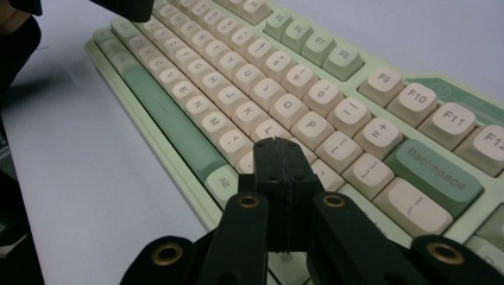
Input: How many mm is the green space bar from the camera along each axis? The axes are x right, y down, z forward; give signed x, y, z.
Output: (-26, 9, 146)
